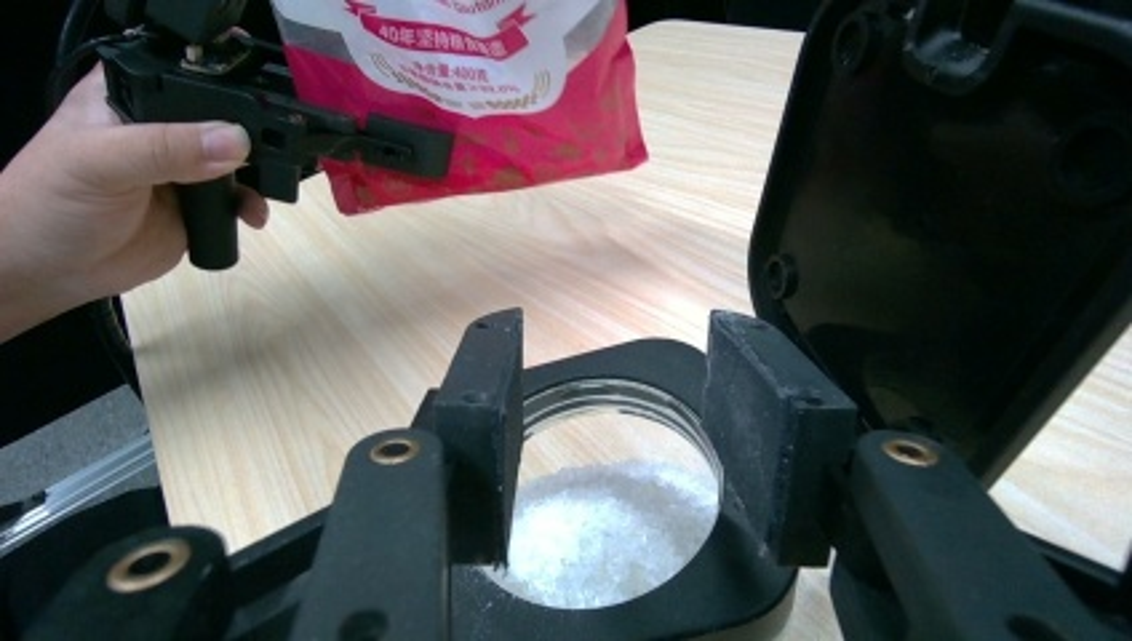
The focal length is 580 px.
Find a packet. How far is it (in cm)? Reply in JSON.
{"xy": [505, 73], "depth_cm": 23.6}
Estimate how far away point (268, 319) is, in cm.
34.3
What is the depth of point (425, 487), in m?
0.063
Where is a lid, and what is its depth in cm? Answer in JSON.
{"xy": [941, 265], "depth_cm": 8.5}
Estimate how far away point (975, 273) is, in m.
0.079
